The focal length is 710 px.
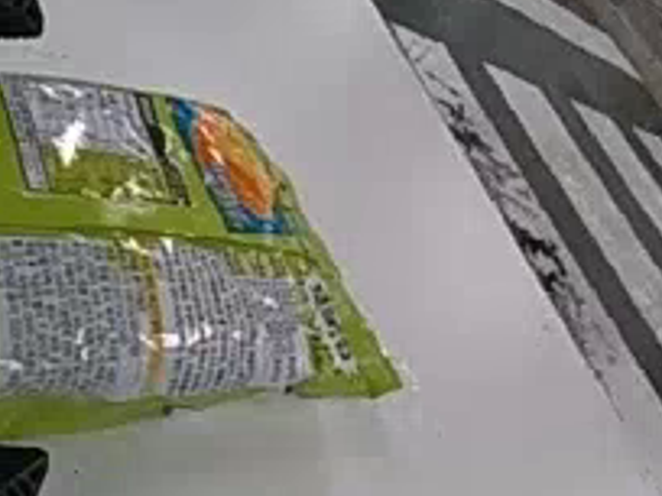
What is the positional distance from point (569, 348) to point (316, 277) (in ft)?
1.003

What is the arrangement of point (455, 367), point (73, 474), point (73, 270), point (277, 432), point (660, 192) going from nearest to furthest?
point (73, 270)
point (73, 474)
point (277, 432)
point (455, 367)
point (660, 192)

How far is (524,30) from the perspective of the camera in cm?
443.1

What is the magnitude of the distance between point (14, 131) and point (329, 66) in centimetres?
36.7

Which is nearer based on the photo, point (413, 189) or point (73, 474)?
point (73, 474)

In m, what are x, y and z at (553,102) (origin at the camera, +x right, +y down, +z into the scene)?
(1.211, -0.800, 3.882)

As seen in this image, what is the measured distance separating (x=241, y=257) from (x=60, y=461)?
0.327ft

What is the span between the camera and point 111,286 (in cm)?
22.7

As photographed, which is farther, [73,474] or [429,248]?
[429,248]

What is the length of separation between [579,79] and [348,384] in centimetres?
477.3

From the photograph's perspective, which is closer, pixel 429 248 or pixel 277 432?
pixel 277 432

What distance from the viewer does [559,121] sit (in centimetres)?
377.6

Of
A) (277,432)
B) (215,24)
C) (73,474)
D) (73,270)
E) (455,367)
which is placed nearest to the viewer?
(73,270)

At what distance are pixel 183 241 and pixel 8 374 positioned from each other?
0.271ft

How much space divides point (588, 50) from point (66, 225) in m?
5.764

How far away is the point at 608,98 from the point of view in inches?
190.45

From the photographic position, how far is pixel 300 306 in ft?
0.977

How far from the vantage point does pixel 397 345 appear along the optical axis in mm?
413

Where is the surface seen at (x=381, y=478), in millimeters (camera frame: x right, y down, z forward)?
(24, 112, 344)

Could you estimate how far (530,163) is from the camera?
3.093 meters

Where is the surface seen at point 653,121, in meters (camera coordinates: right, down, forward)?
(2.468, -0.973, 5.458)

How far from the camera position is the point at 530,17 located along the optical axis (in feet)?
15.492

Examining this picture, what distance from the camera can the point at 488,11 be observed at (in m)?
4.123
